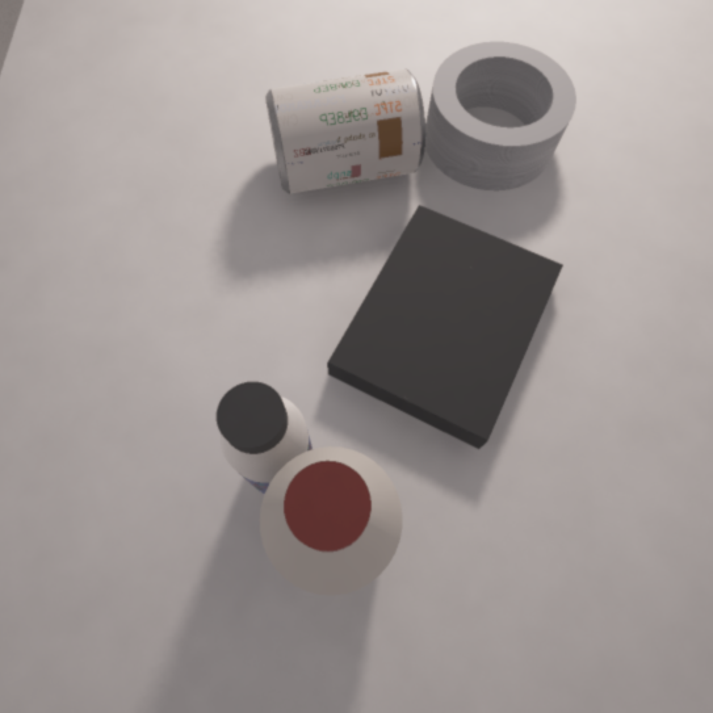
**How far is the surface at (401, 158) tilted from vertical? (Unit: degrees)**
Roughly 5 deg

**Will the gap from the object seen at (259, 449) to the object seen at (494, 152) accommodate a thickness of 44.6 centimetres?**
Nope

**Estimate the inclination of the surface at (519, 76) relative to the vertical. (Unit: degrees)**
Roughly 0 deg

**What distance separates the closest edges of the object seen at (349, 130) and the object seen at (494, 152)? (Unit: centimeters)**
Roughly 1.8 centimetres

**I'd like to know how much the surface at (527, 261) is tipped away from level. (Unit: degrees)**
Roughly 0 deg

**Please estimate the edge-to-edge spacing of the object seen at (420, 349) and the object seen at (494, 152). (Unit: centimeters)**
Roughly 5.4 centimetres

